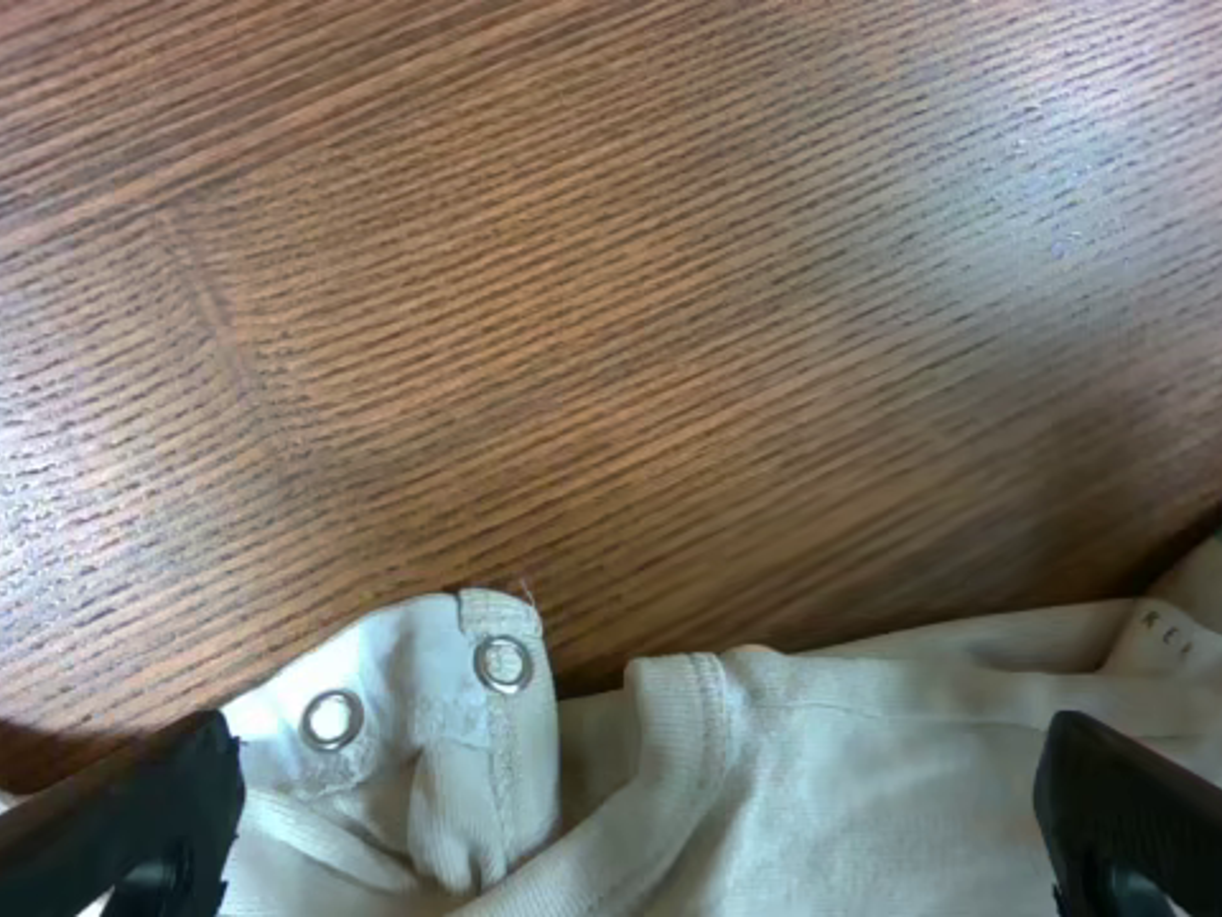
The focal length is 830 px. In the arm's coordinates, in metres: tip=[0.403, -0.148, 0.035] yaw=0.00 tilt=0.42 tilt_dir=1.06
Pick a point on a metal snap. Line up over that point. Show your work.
Metal snap: pixel (505, 673)
Where the gripper would land: (582, 635)
Gap right in the image ≈ -0.014 m
Gap up in the image ≈ -0.003 m
Image right, in the arm's axes = (cos(yaw), sin(yaw)) = (cos(0.00), sin(0.00)) = (1.000, 0.000)
Image up, in the arm's axes = (-sin(yaw), cos(yaw)) = (0.000, 1.000)
Move = gap right × image right + gap up × image up = -0.014 × (1.000, 0.000) + (-0.003) × (0.000, 1.000) = (-0.014, -0.003) m
Goal = tip + move = (0.403, -0.148) + (-0.014, -0.003) = (0.389, -0.151) m
Length of the move = √((-0.014)² + (-0.003)²) = 0.014 m
Already lined up (within 0.02 m)? 0.014 < 0.02, so yes
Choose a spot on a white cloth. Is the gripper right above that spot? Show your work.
White cloth: pixel (772, 785)
Where the gripper would land: (582, 635)
Gap right in the image ≈ 0.028 m
Gap up in the image ≈ -0.021 m
Image right, in the arm's axes = (cos(yaw), sin(yaw)) = (cos(0.00), sin(0.00)) = (1.000, 0.000)
Image up, in the arm's axes = (-sin(yaw), cos(yaw)) = (0.000, 1.000)
Move = gap right × image right + gap up × image up = 0.028 × (1.000, 0.000) + (-0.021) × (0.000, 1.000) = (0.028, -0.021) m
Goal = tip + move = (0.403, -0.148) + (0.028, -0.021) = (0.431, -0.169) m
Length of the move = √(0.028² + (-0.021)²) = 0.035 m
Lined up (within 0.02 m)? 0.035 ≥ 0.02, so no
